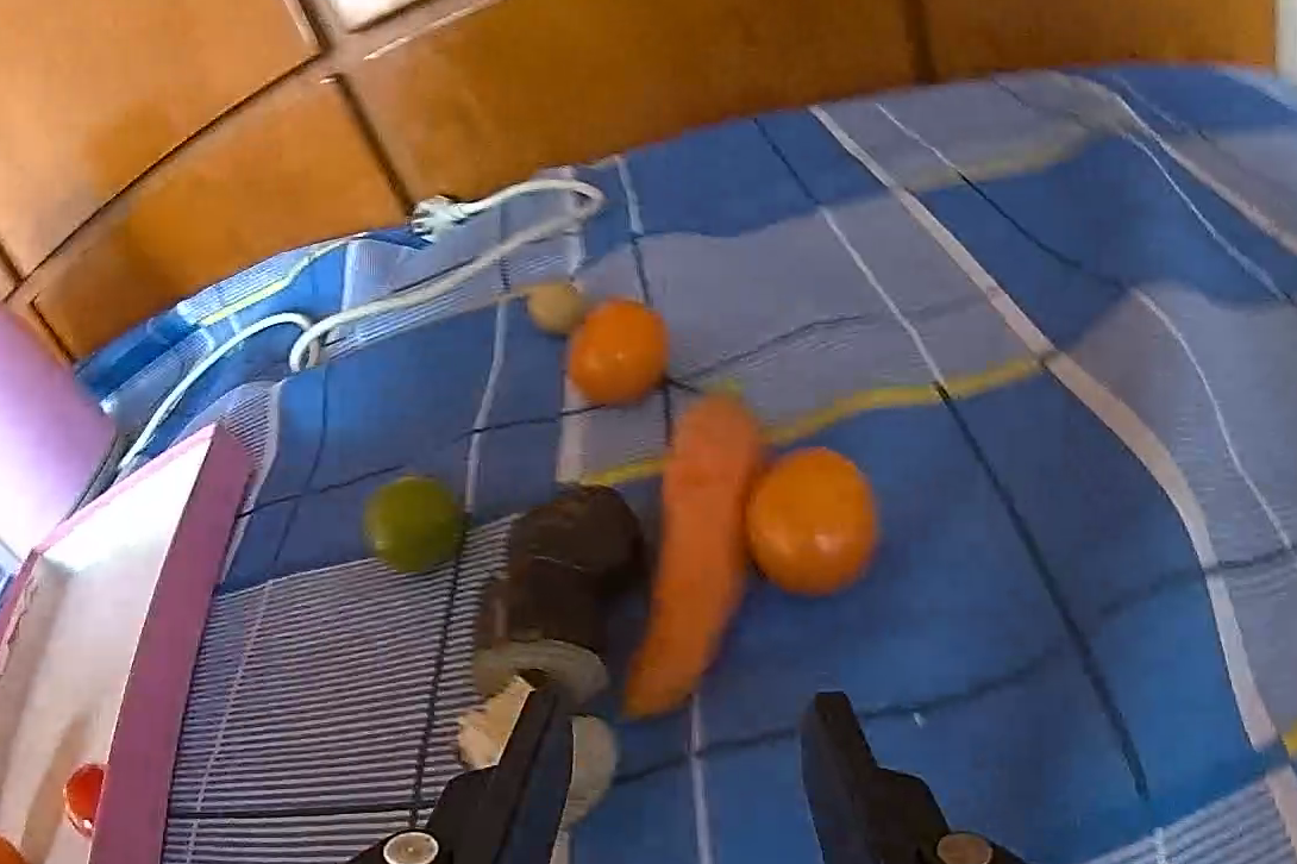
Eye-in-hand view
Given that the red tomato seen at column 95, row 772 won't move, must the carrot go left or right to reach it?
left
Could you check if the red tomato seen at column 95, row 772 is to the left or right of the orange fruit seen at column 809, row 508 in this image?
left
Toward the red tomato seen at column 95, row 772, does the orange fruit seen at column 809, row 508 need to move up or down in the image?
down
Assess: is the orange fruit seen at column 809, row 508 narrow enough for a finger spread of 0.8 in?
No.
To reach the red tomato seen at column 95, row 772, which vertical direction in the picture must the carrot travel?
down
